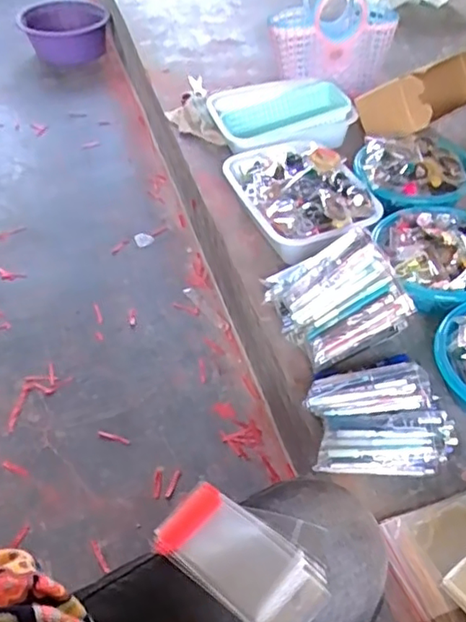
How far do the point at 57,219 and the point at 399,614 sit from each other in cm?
118.1

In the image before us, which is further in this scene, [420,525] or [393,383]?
[393,383]

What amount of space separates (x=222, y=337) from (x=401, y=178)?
0.444 m

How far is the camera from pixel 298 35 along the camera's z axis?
1.267 metres

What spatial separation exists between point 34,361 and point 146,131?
2.572 ft

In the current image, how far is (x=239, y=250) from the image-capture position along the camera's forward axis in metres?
1.053

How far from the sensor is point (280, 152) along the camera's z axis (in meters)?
1.084

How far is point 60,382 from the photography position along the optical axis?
3.593ft

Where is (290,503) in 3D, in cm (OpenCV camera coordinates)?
(4.2, 14.1, 40.5)

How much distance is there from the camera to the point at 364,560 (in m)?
0.383

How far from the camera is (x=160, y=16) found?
1.655m

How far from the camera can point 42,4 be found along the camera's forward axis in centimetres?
191.2

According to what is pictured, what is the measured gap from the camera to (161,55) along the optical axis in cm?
155.9

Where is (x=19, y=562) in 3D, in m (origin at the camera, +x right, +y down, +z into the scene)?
(-0.114, 0.134, 0.301)

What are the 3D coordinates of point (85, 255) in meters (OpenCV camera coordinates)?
(-0.327, -0.117, 1.350)

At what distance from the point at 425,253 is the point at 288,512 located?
1.907ft

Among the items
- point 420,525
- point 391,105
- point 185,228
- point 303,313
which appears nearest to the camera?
point 420,525

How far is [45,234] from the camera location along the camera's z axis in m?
1.415

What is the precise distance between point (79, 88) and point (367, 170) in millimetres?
1181

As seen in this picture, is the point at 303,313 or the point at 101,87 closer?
the point at 303,313

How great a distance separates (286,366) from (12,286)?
723 millimetres

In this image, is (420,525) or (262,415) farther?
(262,415)

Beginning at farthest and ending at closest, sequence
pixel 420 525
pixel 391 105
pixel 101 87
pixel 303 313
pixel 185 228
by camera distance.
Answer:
pixel 101 87
pixel 185 228
pixel 391 105
pixel 303 313
pixel 420 525
